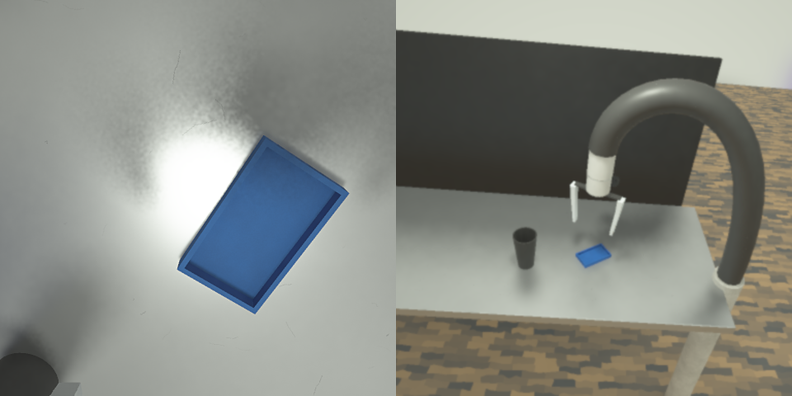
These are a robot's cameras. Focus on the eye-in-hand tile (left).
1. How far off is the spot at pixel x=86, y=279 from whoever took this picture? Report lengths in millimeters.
251 mm
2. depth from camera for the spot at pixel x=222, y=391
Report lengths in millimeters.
270 mm
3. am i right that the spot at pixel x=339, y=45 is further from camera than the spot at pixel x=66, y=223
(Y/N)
N
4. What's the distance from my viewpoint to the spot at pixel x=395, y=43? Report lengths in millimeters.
193 mm
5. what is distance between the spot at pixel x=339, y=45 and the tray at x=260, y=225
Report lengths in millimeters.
109 mm
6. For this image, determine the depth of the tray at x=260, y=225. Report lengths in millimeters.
227 mm
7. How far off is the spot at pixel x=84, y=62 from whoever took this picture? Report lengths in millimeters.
210 mm
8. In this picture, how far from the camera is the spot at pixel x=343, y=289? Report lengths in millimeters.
238 mm
